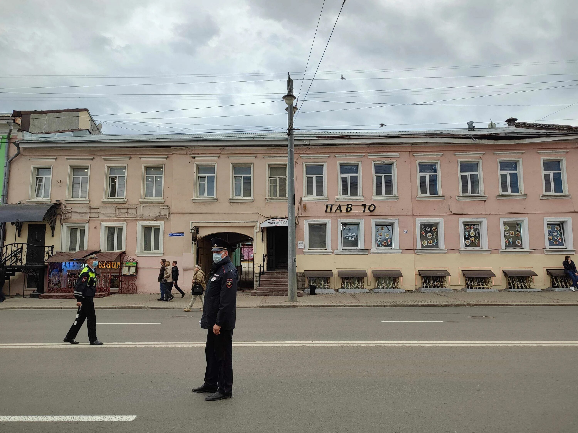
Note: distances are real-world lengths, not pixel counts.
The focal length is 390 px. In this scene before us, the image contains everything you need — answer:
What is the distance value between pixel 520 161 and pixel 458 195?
3515 mm

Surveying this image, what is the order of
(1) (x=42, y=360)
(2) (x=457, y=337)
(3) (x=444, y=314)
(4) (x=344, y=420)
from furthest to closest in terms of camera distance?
(3) (x=444, y=314)
(2) (x=457, y=337)
(1) (x=42, y=360)
(4) (x=344, y=420)

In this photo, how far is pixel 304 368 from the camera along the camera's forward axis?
6.04 m

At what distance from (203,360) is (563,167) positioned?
20.4 metres

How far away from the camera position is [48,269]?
18625mm

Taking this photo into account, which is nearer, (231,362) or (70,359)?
(231,362)

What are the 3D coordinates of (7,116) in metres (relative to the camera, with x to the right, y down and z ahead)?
(-14.33, -5.07, 20.09)

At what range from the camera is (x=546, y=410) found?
173 inches

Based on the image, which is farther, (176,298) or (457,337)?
(176,298)

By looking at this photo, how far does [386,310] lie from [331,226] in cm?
689

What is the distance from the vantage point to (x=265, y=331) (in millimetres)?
9242

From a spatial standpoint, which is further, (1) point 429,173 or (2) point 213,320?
(1) point 429,173

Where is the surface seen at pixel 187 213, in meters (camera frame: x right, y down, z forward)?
(-5.04, -0.17, 19.62)

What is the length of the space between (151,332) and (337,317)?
208 inches

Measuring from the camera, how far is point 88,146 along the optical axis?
20.0 m

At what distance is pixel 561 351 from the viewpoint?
22.9 ft

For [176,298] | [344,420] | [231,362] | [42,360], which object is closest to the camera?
[344,420]

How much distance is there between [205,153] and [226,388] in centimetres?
1640

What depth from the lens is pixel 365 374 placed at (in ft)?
18.7

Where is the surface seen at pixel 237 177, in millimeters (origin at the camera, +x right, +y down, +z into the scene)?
(-2620, -2011, 20156)

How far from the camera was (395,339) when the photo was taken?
26.5 ft

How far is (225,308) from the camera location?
493 centimetres

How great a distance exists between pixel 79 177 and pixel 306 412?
64.9 feet
